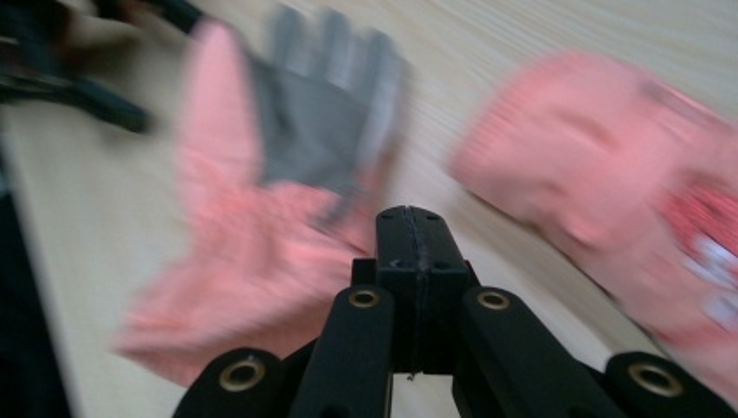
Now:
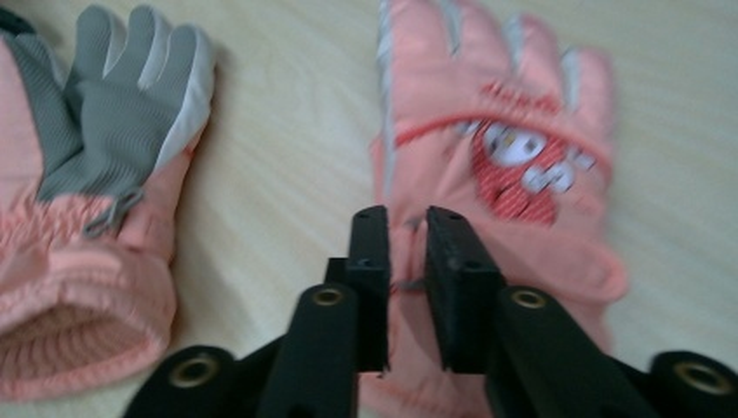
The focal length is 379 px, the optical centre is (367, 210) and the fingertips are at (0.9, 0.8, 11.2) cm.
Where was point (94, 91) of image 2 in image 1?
[296, 84]
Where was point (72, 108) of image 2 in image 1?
[272, 100]
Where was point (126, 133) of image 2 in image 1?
[335, 126]
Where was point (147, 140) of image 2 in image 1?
[354, 135]
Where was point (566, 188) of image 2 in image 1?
out of view
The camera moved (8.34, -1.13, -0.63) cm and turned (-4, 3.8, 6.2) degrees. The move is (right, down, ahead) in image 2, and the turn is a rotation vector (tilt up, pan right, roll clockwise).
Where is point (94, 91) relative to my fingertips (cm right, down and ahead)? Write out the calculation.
Same point in image 1: (296, 84)
Lens distortion: small
With the camera's turn undone = (296, 84) rotated by (4, -3.8, -6.2) degrees = (252, 62)
Disparity in x = 252 − 94 = 158 px
Pixels from centre = 252 − 367 = -115 px
Depth = (focal length × move right − pixels from centre × move ahead) ÷ disparity = (379 × 8.34 − (-115) × (-0.63)) ÷ 158 = (3160.86 − 72.45) ÷ 158 = 3088.41 ÷ 158 = 19.5 cm
Right of the camera ≈ -14.2 cm
Down from the camera ≈ -6.2 cm
From the fingertips = (right, down, depth) − fingertips = (-14.2, -6.2, 19.5) − (0.9, 0.8, 11.2) = (-15.1, -7.0, 8.3) cm
Between the fingers? no
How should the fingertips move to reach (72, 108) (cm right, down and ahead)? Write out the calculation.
Same point in image 1: (272, 100)
Lens distortion: small
With the camera's turn undone = (272, 100) rotated by (4, -3.8, -6.2) degrees = (229, 81)
Disparity in x = 229 − 72 = 157 px
Pixels from centre = 229 − 367 = -138 px
Depth = (focal length × move right − pixels from centre × move ahead) ÷ disparity = (379 × 8.34 − (-138) × (-0.63)) ÷ 157 = (3160.86 − 86.94) ÷ 157 = 3073.92 ÷ 157 = 19.6 cm
Right of the camera = (x − centre x) × depth ÷ focal length = (72 − 367) × 19.6 ÷ 379 = -15.3 cm
Down from the camera = (y − centre y) × depth ÷ focal length = (108 − 210) × 19.6 ÷ 379 = -5.3 cm
From the fingertips = (right, down, depth) − fingertips = (-15.3, -5.3, 19.6) − (0.9, 0.8, 11.2) = (-16.2, -6.1, 8.4) cm
Between the fingers? no
